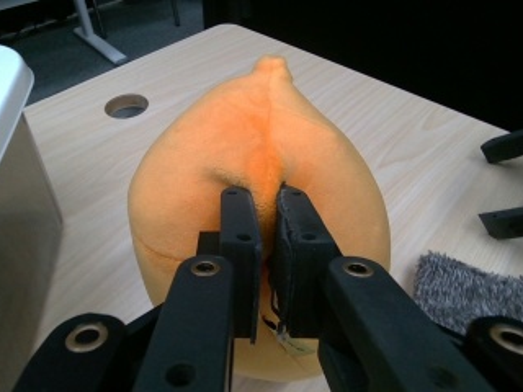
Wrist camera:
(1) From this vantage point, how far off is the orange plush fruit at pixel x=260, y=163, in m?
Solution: Roughly 0.108 metres from the viewpoint.
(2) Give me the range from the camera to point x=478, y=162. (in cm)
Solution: Around 36.3 centimetres.
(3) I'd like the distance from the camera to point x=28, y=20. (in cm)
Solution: Roughly 197.0 centimetres from the viewpoint.
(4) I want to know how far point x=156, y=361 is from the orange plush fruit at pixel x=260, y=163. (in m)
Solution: It comes to 0.069 metres.
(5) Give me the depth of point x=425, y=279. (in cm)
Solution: Looks like 24.3 centimetres.
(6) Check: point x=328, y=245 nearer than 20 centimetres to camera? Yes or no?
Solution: yes
